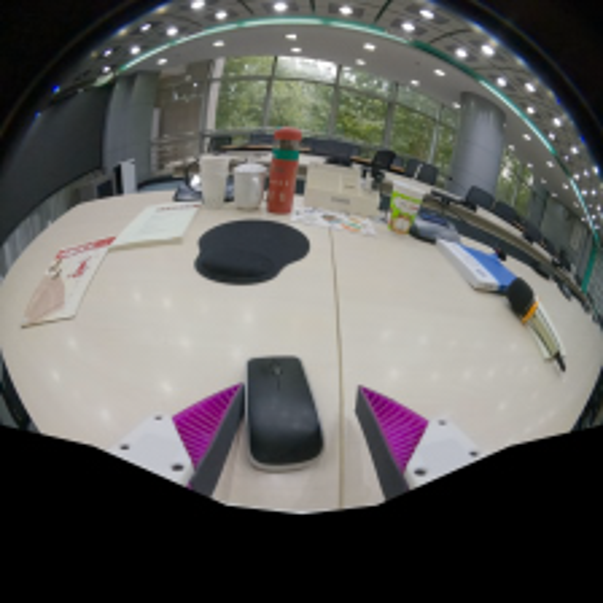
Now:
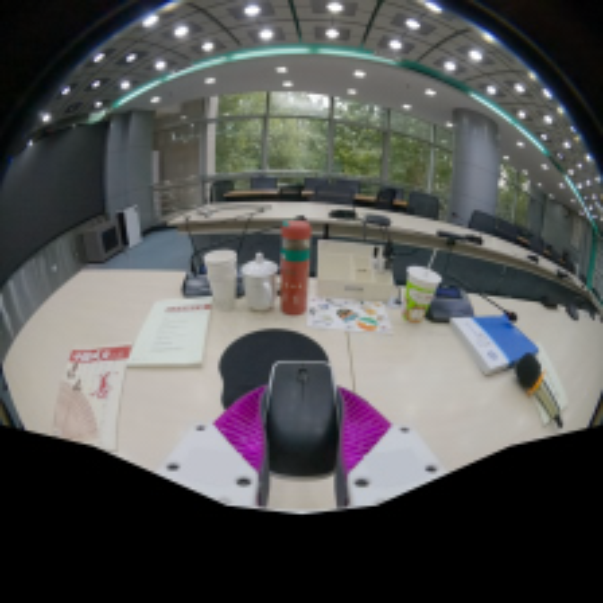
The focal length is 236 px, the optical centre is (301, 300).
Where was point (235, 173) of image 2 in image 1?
[234, 130]
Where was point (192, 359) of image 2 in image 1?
[173, 235]
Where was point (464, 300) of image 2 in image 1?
[451, 230]
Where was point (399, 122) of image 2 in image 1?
[407, 98]
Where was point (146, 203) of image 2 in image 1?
[143, 157]
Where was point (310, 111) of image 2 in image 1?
[317, 77]
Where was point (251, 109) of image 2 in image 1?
[257, 72]
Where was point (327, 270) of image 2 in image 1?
[315, 183]
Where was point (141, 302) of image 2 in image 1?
[132, 210]
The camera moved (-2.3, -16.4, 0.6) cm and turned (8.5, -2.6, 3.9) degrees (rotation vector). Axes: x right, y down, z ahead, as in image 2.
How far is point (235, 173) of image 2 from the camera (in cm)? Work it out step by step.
Same point in image 1: (234, 130)
Lens distortion: too large to triangulate
Depth by eye ≈ 456.1 cm
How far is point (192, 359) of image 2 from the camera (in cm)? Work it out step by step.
Same point in image 1: (173, 235)
Lens distortion: too large to triangulate
Depth by eye ≈ 41.8 cm
